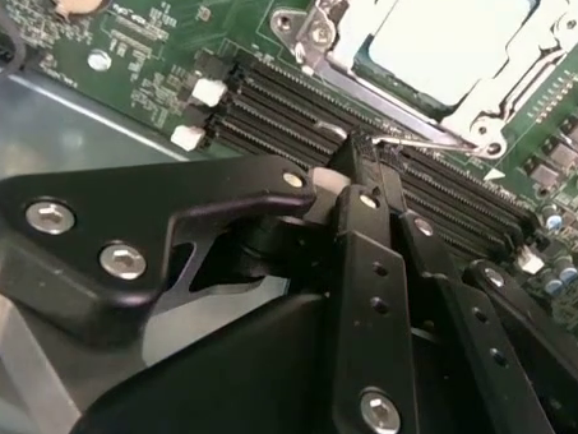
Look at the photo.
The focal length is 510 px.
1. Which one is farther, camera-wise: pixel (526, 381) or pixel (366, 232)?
pixel (366, 232)
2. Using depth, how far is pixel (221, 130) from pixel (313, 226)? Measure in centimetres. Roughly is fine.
approx. 10 cm
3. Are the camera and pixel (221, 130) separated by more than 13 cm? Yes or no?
yes
